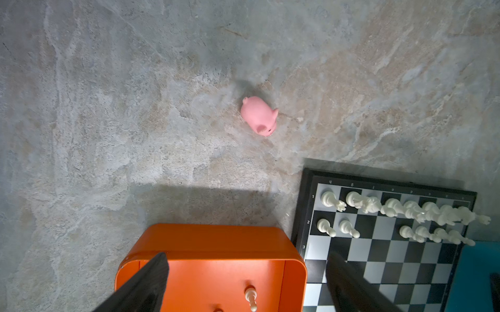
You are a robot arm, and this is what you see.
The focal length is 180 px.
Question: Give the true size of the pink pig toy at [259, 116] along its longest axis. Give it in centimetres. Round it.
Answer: Roughly 4cm

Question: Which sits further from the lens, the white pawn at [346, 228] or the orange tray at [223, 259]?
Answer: The white pawn

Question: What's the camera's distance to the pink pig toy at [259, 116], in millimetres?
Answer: Roughly 188mm

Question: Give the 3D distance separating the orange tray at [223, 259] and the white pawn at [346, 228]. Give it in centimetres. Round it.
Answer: Roughly 16cm

